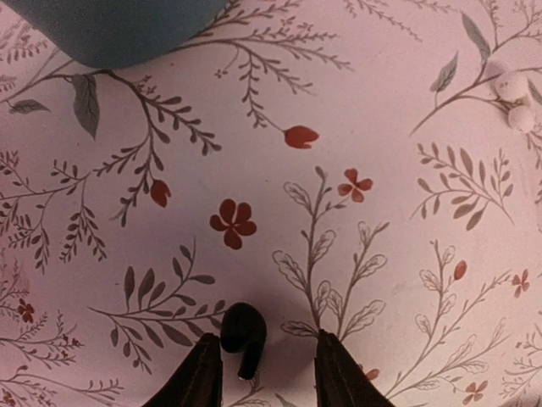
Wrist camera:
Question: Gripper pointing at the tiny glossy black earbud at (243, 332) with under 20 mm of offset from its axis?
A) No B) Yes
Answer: B) Yes

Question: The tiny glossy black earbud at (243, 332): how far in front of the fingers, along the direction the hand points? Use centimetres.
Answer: 0.5 cm.

